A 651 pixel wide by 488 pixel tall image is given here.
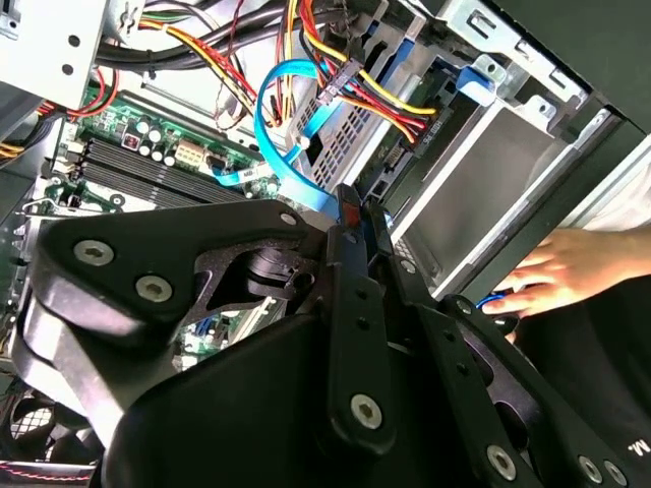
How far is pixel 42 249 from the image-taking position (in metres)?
0.07

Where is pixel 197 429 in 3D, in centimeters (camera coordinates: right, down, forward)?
(-1.8, 2.7, 5.8)

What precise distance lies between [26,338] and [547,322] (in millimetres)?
729

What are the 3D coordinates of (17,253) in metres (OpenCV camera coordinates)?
(-0.249, 0.009, 0.323)

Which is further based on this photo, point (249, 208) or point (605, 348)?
point (605, 348)

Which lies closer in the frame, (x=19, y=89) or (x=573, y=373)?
(x=19, y=89)

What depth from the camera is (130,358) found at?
0.228 feet

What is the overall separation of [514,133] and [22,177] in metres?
0.35

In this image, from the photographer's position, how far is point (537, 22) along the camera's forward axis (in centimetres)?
14.4

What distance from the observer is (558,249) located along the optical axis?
1.458 feet

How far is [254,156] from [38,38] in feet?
0.66

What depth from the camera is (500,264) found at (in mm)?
218

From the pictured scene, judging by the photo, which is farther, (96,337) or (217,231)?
(217,231)

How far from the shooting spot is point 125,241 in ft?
0.26

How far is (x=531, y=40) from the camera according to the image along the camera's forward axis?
0.499 ft

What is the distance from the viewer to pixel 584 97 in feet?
0.57

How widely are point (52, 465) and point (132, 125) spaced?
25.0cm

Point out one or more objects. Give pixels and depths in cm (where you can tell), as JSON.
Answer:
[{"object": "blue data cable", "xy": [260, 124]}, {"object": "grey cage wall", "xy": [494, 173], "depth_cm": 24.9}]
